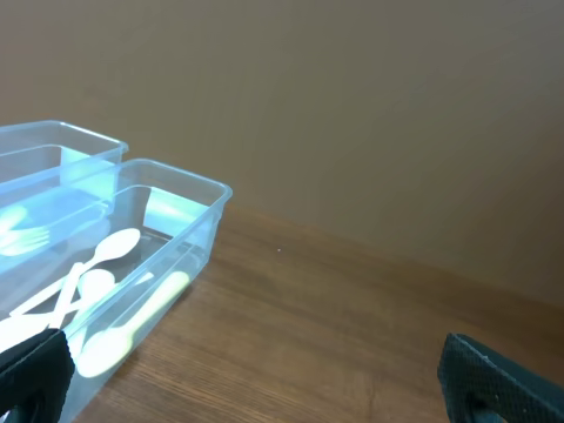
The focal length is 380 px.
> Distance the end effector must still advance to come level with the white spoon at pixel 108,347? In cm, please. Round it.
13 centimeters
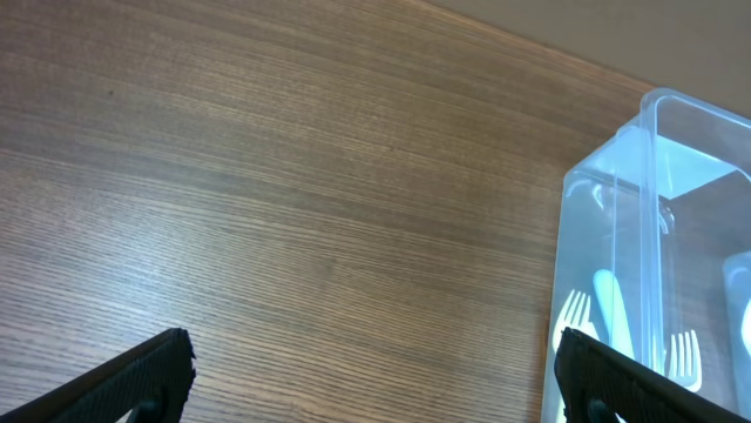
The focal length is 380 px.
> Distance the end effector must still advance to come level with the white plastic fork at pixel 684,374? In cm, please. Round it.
13 centimeters
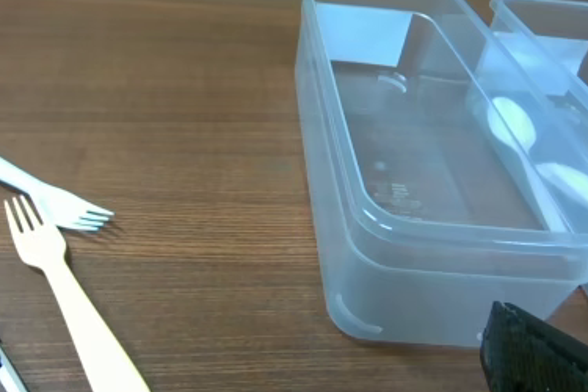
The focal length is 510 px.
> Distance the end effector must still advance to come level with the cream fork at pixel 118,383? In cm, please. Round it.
10 centimeters
